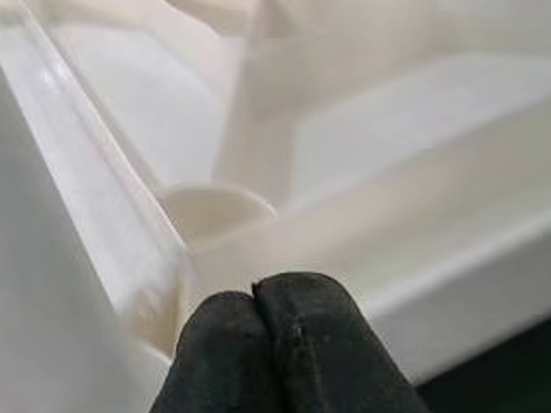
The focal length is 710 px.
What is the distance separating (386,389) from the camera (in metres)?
0.069

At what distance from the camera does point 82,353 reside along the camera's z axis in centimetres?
13.1

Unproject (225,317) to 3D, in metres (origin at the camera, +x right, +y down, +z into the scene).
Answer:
(-0.006, 0.013, 0.081)

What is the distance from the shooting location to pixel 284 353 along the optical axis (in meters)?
0.075

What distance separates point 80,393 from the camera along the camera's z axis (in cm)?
13.3

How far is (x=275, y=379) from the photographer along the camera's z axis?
7.2 cm

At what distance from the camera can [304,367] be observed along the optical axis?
71mm

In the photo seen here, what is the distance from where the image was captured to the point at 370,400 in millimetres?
67

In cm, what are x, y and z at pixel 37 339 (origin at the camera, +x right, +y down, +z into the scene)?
(-4.3, 2.4, 12.4)

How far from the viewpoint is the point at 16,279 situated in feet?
0.388

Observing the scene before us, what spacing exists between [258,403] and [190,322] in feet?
0.072

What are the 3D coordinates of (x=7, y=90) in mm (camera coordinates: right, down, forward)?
(-44, -19, 114)

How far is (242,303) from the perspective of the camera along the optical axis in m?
0.087
